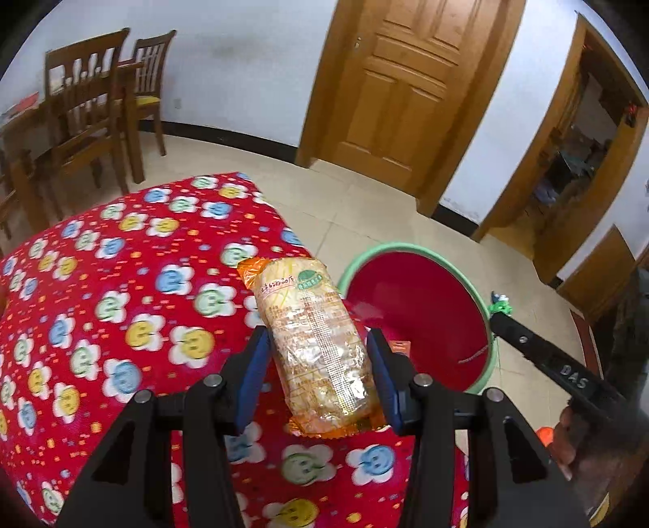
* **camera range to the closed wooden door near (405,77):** 115 centimetres
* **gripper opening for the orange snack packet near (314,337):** 4 centimetres
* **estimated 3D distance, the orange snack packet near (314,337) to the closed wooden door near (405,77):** 169 centimetres
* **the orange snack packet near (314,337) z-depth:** 11 centimetres
